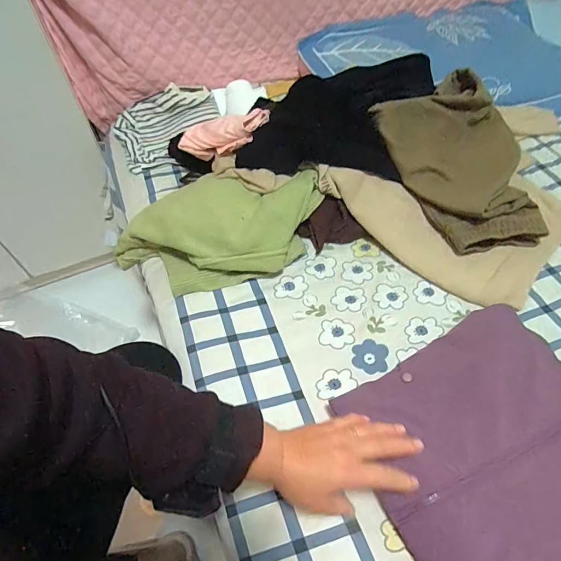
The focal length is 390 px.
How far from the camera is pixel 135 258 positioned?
0.745 m

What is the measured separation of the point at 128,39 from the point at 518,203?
89.3cm

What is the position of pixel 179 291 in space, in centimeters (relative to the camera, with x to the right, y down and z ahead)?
(-17.8, 1.9, 68.6)

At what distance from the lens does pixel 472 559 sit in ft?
1.337

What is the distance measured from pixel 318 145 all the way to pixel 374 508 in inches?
23.91

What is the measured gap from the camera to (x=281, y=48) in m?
1.035

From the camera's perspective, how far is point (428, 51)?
0.992 meters

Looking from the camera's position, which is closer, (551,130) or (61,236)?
(551,130)

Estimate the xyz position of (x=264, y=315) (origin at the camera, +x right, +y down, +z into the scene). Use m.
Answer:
(-0.026, 0.059, 0.654)

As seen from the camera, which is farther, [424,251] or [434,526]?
[424,251]

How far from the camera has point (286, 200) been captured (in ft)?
2.352

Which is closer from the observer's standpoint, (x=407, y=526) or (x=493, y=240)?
(x=407, y=526)

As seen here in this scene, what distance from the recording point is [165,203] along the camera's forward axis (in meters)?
0.773

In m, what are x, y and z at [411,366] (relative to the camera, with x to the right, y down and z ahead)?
(0.187, 0.122, 0.557)

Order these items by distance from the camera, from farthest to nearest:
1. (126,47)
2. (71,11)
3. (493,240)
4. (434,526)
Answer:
(126,47) > (71,11) > (493,240) > (434,526)

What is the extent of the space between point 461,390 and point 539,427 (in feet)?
0.320

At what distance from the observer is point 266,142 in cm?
76.0

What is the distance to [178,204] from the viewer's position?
2.492ft

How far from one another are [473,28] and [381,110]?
61.5 cm

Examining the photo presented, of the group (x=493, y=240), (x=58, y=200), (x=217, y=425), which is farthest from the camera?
(x=58, y=200)

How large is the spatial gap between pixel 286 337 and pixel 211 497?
0.975 feet

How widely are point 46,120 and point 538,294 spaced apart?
110.6 centimetres

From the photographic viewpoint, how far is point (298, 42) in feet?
3.409
